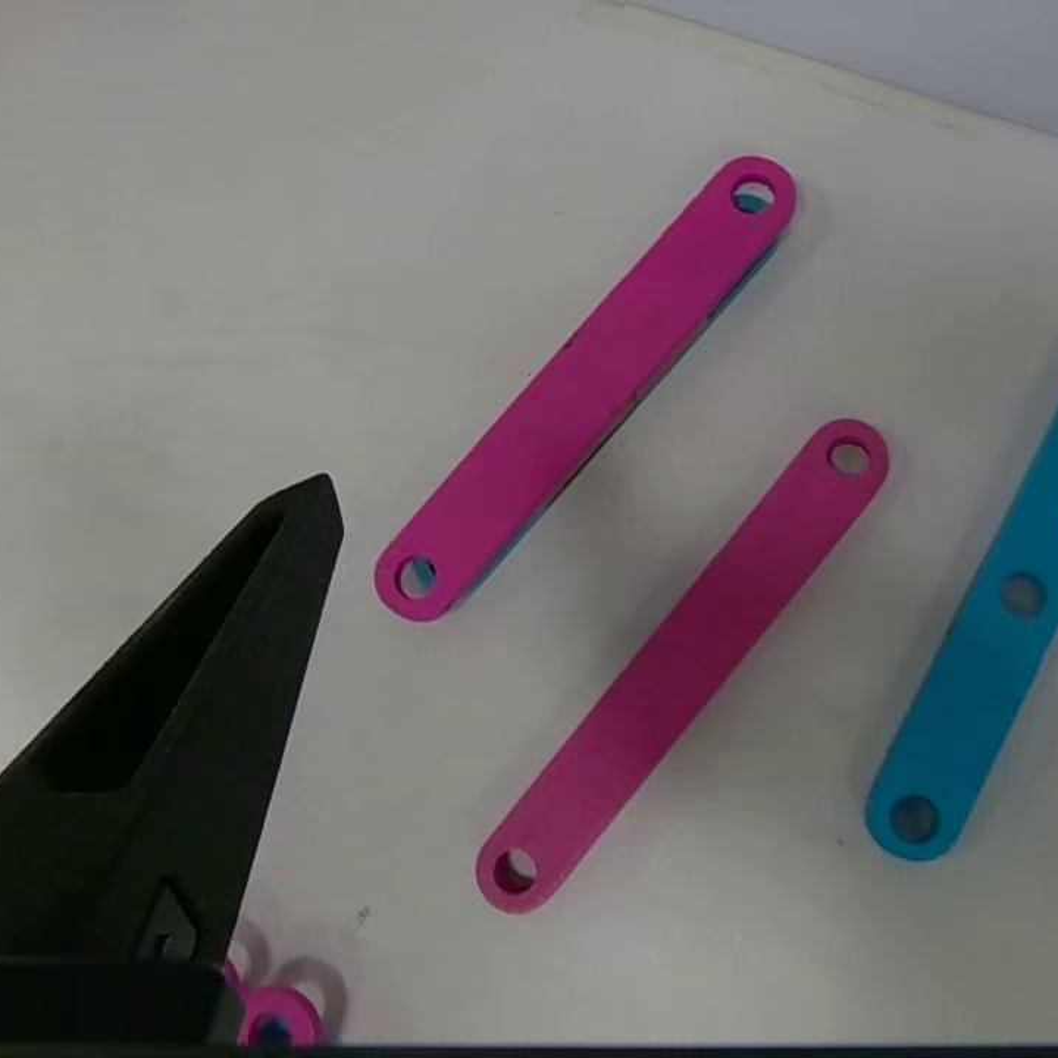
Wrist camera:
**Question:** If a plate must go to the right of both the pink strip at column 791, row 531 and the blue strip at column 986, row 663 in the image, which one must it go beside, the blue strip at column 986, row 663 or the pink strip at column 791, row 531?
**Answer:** the blue strip

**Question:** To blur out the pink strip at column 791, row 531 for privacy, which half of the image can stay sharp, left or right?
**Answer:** left

